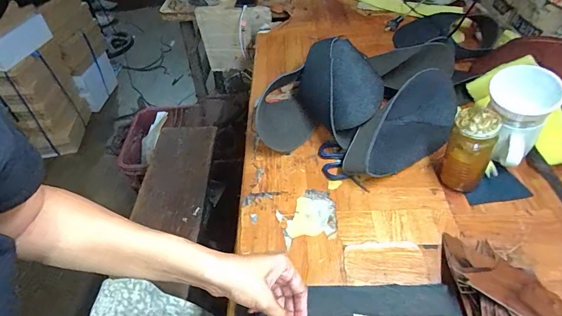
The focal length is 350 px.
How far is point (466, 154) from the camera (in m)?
0.524
